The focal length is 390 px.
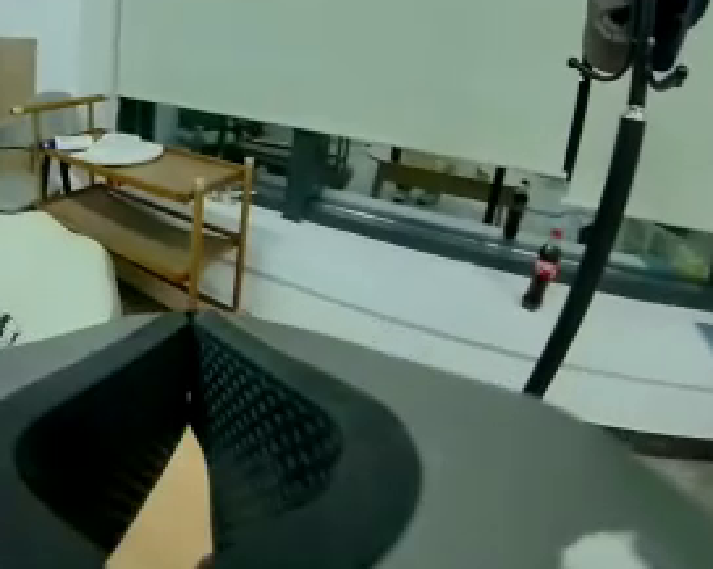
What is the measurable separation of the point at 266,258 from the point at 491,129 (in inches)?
31.63

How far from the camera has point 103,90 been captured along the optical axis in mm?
1300

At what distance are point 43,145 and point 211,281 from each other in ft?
2.397

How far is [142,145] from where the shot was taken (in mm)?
1006

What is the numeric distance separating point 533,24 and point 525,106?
0.752 feet

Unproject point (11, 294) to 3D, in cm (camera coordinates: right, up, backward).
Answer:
(-88.1, -11.1, -84.6)

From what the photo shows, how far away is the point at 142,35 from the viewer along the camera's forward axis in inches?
47.98

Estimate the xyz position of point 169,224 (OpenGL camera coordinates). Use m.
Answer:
(-0.583, 0.165, -1.188)

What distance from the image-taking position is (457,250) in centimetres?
148.8

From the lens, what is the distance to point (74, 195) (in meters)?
1.138

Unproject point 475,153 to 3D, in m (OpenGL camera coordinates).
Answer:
(0.373, 0.364, -1.224)

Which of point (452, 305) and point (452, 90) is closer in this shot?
point (452, 90)

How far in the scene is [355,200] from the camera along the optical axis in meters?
1.699

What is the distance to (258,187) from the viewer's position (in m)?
1.610

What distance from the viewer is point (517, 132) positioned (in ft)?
3.839

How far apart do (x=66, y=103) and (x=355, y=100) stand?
965mm

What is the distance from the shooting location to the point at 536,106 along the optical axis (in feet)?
3.694

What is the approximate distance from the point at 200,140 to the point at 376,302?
1291mm

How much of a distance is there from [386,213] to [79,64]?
1.387 metres

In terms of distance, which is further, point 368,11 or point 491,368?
point 491,368

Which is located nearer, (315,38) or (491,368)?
(315,38)
